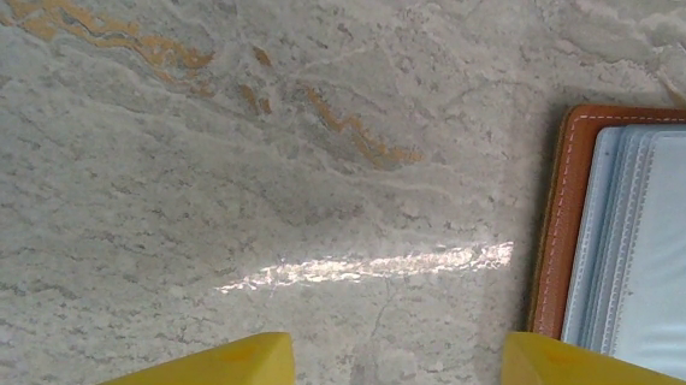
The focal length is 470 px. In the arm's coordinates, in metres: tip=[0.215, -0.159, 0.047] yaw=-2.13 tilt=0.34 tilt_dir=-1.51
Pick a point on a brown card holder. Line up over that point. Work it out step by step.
Brown card holder: at (584, 120)
Going straight down, the gripper lands at: (359, 279)
Error right in the image ≈ 0.058 m
Error up in the image ≈ 0.041 m
Image right, in the arm's axes = (cos(yaw), sin(yaw)) = (cos(-2.13), sin(-2.13)) = (-0.531, -0.848)
Image up, in the arm's axes = (-sin(yaw), cos(yaw)) = (0.848, -0.531)
Move = error right · image right + error up · image up = 0.058 · (-0.531, -0.848) + 0.041 · (0.848, -0.531) = (0.004, -0.071) m
New position = tip + move = (0.215, -0.159) + (0.004, -0.071) = (0.219, -0.230) m
Length of the move = √(0.004² + (-0.071)²) = 0.071 m
Lined up before moving (within 0.02 m)? 0.071 ≥ 0.02, so no
